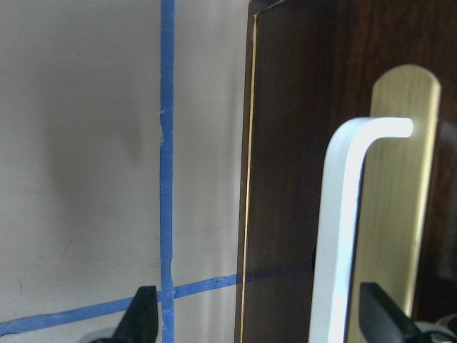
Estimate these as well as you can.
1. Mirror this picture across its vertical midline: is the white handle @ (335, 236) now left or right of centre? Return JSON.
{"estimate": "left"}
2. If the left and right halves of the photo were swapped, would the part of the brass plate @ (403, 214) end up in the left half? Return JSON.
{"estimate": "yes"}
